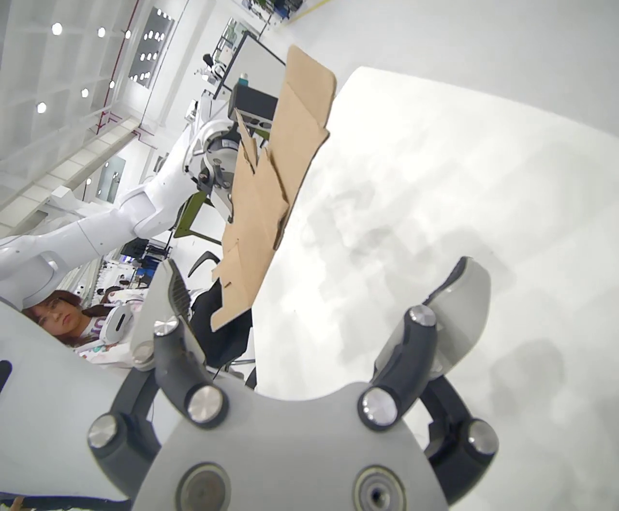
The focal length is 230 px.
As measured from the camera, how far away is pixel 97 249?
1.611 ft

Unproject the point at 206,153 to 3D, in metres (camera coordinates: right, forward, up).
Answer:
(-0.139, 0.324, 0.127)

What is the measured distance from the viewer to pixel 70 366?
0.361 m

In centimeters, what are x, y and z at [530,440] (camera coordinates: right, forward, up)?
(16.9, 14.6, -14.8)

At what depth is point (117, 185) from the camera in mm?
5490

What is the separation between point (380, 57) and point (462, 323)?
167.2cm

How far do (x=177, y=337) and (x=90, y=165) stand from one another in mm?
7163

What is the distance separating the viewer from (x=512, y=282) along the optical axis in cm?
19.3

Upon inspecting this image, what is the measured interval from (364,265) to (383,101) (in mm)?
325

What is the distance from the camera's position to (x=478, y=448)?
56 mm

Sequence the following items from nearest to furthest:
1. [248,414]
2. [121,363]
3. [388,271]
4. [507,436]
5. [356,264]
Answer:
[248,414] → [507,436] → [388,271] → [356,264] → [121,363]

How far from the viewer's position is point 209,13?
3.892 m

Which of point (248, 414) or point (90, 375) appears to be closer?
point (248, 414)

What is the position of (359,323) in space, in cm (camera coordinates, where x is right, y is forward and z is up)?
(7.6, 31.8, -11.2)

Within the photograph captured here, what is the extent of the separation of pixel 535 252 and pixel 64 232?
76.4 centimetres

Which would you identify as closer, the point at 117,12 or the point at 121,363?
the point at 121,363

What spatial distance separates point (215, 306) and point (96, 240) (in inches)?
16.13

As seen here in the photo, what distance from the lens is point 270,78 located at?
1.283 metres

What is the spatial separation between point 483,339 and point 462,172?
0.186m

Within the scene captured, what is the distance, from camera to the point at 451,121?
29.6 centimetres

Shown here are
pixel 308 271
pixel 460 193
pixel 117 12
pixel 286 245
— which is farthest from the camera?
pixel 117 12

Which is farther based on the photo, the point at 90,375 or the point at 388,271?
the point at 90,375

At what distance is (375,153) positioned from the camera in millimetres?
405
